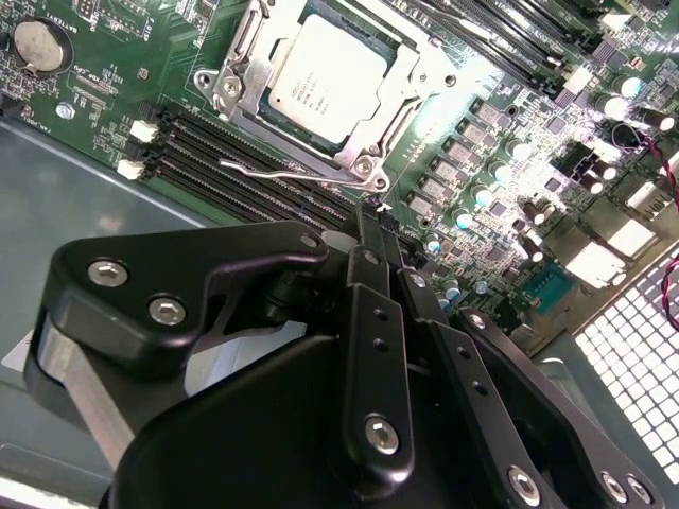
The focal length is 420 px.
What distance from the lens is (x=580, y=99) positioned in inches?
7.33

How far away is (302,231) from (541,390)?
7.2 cm

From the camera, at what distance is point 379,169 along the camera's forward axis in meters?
0.204

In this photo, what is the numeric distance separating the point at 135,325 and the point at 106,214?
15.1 cm

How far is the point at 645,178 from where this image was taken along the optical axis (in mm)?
190

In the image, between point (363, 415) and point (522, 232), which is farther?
point (522, 232)

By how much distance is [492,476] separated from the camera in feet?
0.213

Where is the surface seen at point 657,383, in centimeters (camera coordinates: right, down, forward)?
(12.4, 5.1, 16.1)

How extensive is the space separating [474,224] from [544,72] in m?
0.076

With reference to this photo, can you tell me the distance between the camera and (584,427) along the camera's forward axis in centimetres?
9.1

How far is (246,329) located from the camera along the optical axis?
0.105 metres

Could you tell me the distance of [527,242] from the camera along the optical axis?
0.722 ft

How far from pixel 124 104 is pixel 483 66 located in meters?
0.163

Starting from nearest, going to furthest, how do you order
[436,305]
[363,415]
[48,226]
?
[363,415]
[436,305]
[48,226]

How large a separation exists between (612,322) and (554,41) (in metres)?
0.126

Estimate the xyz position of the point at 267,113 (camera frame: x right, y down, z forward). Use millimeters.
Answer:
(-32, -63, 192)

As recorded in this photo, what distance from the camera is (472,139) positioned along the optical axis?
0.190m

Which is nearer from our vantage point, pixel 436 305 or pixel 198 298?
pixel 198 298

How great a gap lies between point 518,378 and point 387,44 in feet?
0.462

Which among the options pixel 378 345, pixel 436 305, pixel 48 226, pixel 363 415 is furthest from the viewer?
pixel 48 226

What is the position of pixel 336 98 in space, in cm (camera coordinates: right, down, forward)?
(0.0, -6.7, 18.3)

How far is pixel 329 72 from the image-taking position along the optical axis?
0.582 ft

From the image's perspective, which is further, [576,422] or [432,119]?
[432,119]
